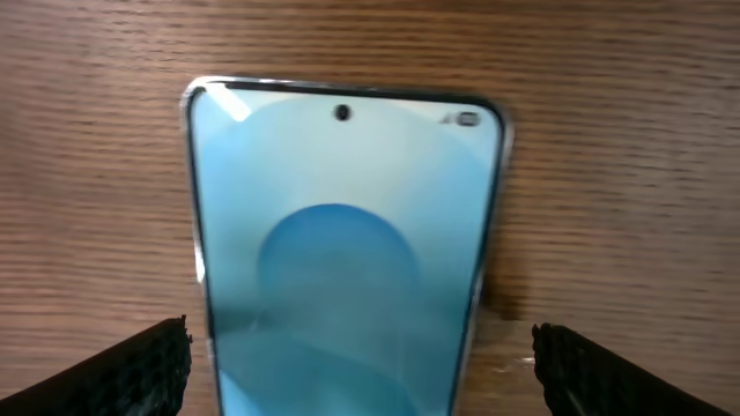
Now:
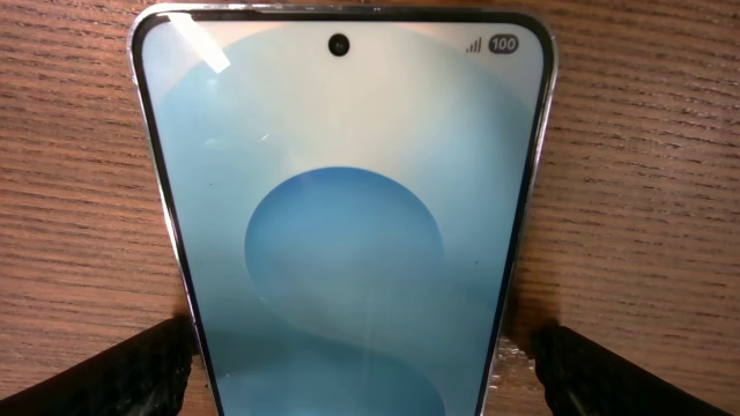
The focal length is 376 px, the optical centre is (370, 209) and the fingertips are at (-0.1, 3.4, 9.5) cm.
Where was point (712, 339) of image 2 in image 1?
[705, 341]
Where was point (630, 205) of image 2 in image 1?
[604, 225]
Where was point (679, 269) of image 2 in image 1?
[659, 279]
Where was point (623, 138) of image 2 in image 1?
[586, 171]
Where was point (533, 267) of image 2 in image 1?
[528, 284]
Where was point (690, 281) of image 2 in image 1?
[672, 288]
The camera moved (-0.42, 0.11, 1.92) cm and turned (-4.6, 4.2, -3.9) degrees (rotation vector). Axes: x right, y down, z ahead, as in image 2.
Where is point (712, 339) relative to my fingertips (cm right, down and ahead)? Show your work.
Same point in image 1: (705, 341)
Lens distortion: small
Without the rotation = (705, 341) rotated by (4.6, -4.2, 3.9) degrees = (643, 321)
Parallax in x = 643 − 712 = -69 px
Pixels from centre = 643 − 370 = 273 px
Depth = (focal length × move right − pixels from centre × move ahead) / parallax = (376 × (-0.42) − 273 × 1.92) / (-69) = (-157.92 − 524.16) / (-69) = -682.08 / (-69) = 9.9 cm
Right of the camera = (x − centre x) × depth / focal length = (712 − 370) × 9.9 / 376 = 9.0 cm
Down from the camera = (y − centre y) × depth / focal length = (339 − 209) × 9.9 / 376 = 3.4 cm
Offset = (right, down, depth) − fingertips = (9.0, 3.4, 9.9) − (-0.1, 3.4, 9.5) = (9.1, 0.0, 0.4) cm
Is that point where the fingertips would close? no
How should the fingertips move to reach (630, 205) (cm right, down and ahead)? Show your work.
Same point in image 1: (604, 225)
Lens distortion: small
Without the rotation = (604, 225) rotated by (4.6, -4.2, 3.9) degrees = (566, 209)
Parallax in x = 566 − 630 = -64 px
Pixels from centre = 566 − 370 = 196 px
Depth = (focal length × move right − pixels from centre × move ahead) / parallax = (376 × (-0.42) − 196 × 1.92) / (-64) = (-157.92 − 376.32) / (-64) = -534.24 / (-64) = 8.3 cm
Right of the camera = (x − centre x) × depth / focal length = (630 − 370) × 8.3 / 376 = 5.7 cm
Down from the camera = (y − centre y) × depth / focal length = (205 − 209) × 8.3 / 376 = -0.1 cm
Offset = (right, down, depth) − fingertips = (5.7, -0.1, 8.3) − (-0.1, 3.4, 9.5) = (5.8, -3.5, -1.2) cm
Is that point where the fingertips would close? no
